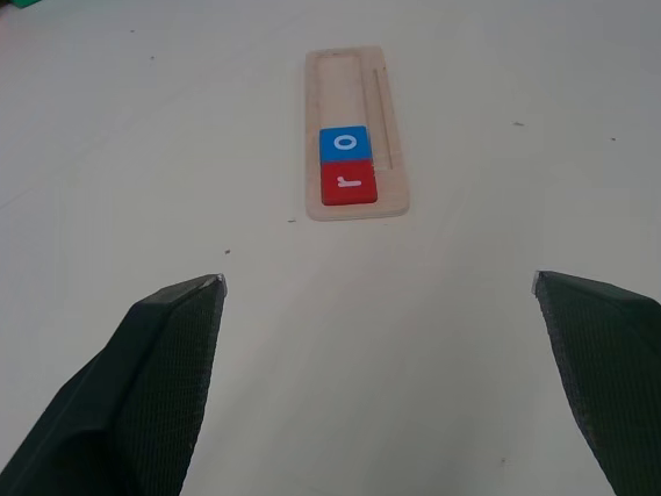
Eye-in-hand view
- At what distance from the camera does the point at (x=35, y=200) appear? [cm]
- About 28.0 centimetres.
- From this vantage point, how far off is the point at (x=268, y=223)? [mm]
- About 256 millimetres.
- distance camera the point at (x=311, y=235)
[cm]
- About 25.0 centimetres.
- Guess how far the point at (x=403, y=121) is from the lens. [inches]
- About 11.8 inches.
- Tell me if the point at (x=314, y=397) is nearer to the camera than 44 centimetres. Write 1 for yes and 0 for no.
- 1
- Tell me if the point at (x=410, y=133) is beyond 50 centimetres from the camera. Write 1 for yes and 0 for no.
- 0
